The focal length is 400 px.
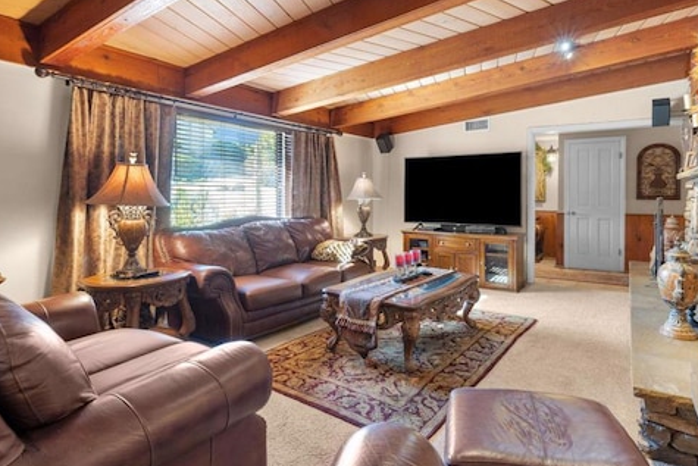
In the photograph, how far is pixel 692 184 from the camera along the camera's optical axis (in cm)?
326

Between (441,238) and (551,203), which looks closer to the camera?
(441,238)

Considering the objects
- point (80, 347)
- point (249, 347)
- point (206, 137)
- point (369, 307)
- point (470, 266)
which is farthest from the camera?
point (470, 266)

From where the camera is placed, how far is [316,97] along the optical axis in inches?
163

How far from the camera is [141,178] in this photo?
292 centimetres

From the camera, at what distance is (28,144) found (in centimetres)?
293

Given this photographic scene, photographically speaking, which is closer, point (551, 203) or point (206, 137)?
point (206, 137)

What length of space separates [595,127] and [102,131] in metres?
5.01

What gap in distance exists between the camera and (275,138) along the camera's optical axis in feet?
15.5

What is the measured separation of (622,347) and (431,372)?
1.55 metres

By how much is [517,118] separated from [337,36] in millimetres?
3302

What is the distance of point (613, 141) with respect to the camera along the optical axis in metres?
5.55

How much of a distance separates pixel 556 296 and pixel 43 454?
15.2 feet

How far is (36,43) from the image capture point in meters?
2.85

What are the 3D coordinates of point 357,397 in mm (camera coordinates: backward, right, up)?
(-2383, 66, -937)

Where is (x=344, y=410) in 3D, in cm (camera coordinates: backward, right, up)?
(-225, -1, -95)

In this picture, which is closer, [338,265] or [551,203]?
[338,265]

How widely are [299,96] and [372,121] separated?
1.38 meters

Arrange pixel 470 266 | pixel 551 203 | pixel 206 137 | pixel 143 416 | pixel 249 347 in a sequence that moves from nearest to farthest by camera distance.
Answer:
pixel 143 416 → pixel 249 347 → pixel 206 137 → pixel 470 266 → pixel 551 203

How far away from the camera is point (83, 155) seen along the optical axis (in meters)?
3.09

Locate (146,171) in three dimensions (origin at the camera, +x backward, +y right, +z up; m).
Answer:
(-2.97, -1.43, 0.45)

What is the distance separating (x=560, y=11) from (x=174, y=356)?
125 inches

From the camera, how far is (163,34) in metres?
2.97
